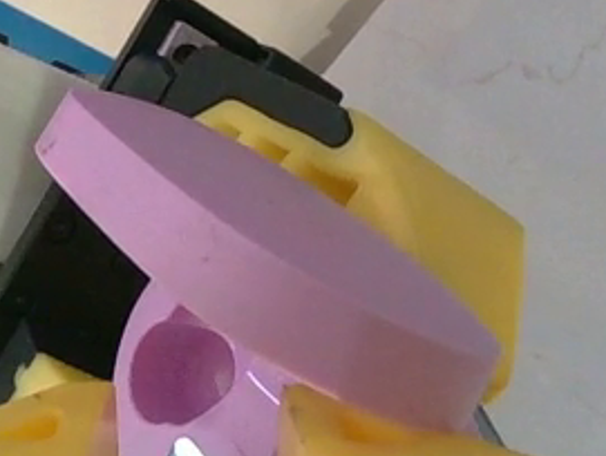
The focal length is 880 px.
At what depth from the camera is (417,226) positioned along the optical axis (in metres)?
0.115

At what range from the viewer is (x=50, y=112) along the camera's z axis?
174 millimetres

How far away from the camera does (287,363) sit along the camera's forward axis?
0.074 metres

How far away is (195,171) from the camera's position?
0.274ft

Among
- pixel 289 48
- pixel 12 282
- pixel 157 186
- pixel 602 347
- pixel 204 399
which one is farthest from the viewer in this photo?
pixel 289 48

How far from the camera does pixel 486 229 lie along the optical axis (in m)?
0.128

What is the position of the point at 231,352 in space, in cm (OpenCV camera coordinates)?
(-1.0, 1.6, 11.9)

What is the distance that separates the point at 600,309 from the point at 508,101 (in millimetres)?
151

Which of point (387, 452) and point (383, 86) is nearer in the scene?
point (387, 452)

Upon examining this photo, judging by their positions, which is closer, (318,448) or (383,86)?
(318,448)

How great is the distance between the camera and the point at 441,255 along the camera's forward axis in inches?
4.59

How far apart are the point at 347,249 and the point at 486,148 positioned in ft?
1.606

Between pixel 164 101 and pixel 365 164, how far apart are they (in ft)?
0.146

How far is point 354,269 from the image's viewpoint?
82 millimetres

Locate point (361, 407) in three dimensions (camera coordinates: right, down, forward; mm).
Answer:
(5, 15, 78)

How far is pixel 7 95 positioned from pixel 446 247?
9.5 centimetres

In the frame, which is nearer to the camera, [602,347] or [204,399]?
[204,399]

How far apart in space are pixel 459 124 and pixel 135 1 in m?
0.283

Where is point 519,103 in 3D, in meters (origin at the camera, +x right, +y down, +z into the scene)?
(0.132, -0.077, 0.552)

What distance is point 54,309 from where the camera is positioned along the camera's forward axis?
0.520 feet

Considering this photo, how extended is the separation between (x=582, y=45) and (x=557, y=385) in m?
0.197

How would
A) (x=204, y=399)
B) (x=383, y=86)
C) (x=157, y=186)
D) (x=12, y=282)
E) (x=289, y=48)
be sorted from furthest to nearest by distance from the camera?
(x=289, y=48), (x=383, y=86), (x=12, y=282), (x=204, y=399), (x=157, y=186)

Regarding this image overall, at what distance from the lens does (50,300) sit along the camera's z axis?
15.8cm
